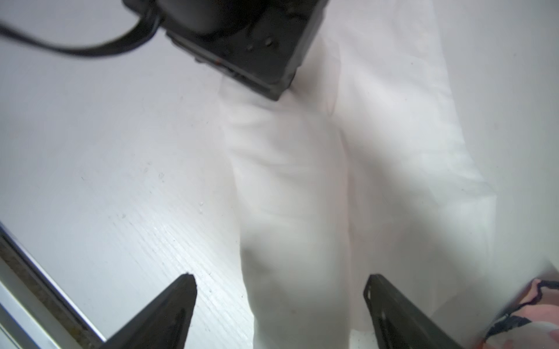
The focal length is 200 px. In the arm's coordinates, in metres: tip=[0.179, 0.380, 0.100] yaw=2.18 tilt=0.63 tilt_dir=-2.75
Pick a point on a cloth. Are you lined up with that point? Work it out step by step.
Cloth: at (365, 194)
Going straight down, the gripper lands at: (266, 246)
Gap right in the picture ≈ 0.102 m
Gap up in the picture ≈ 0.047 m
Picture right, in the arm's axes = (cos(yaw), sin(yaw)) = (cos(2.18), sin(2.18)) = (-0.572, 0.820)
Picture up, in the arm's axes = (-sin(yaw), cos(yaw)) = (-0.820, -0.572)
Move = gap right × picture right + gap up × picture up = 0.102 × (-0.572, 0.820) + 0.047 × (-0.820, -0.572) = (-0.097, 0.057) m
New position = tip + move = (0.179, 0.380) + (-0.097, 0.057) = (0.082, 0.437) m
Distance to move = √((-0.097)² + 0.057²) = 0.113 m
Lined up (within 0.02 m)? 0.113 ≥ 0.02, so no
